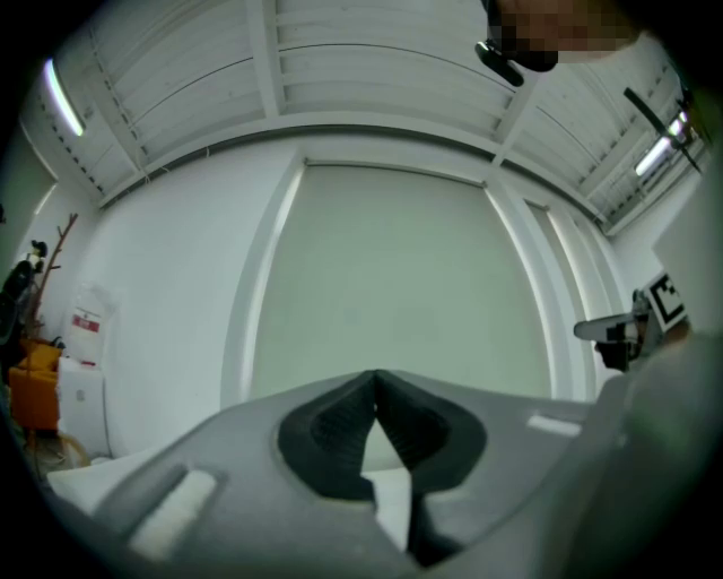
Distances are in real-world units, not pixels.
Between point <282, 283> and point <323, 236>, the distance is 32.0 cm.
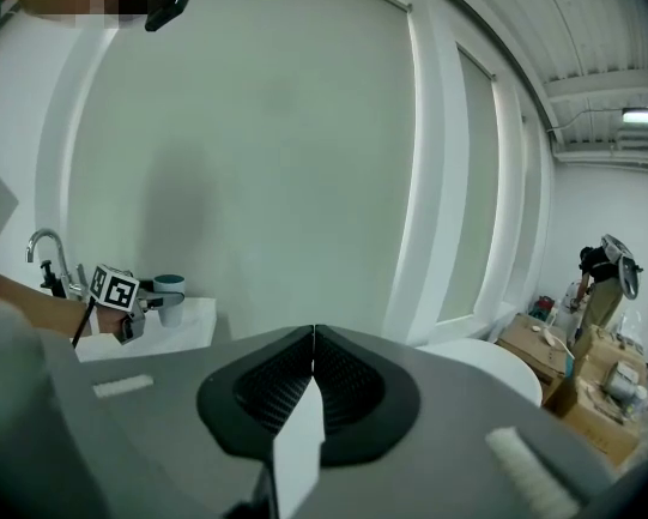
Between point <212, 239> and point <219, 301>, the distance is 23.2 cm.
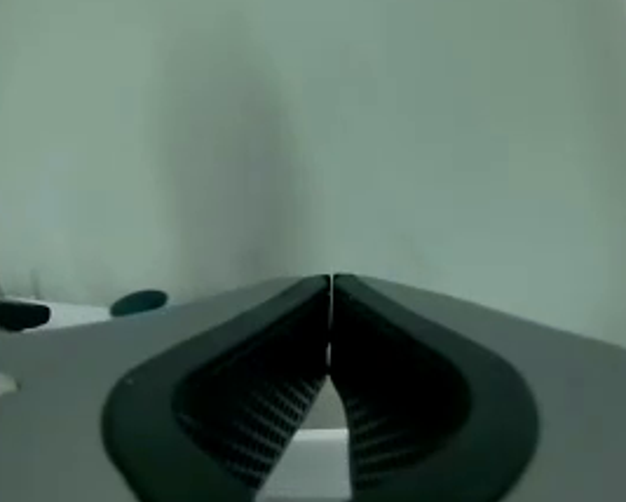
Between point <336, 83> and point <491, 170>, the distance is 31.1 cm.
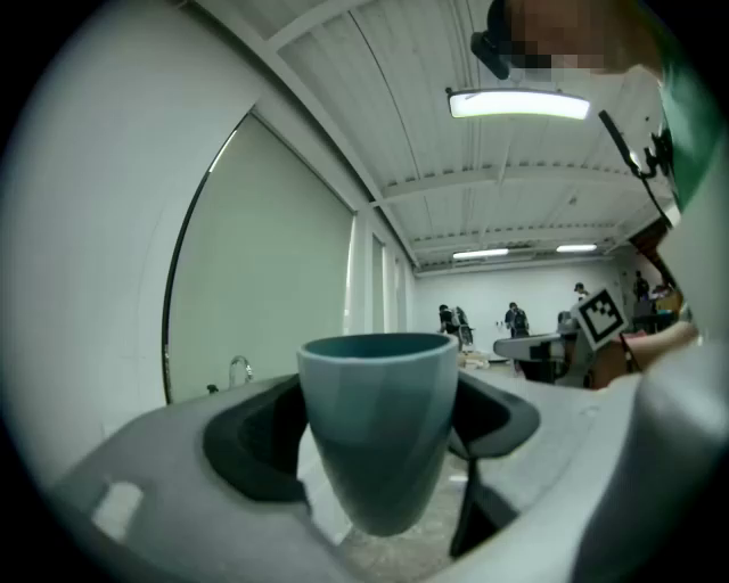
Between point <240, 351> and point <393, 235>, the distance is 297.7 cm.
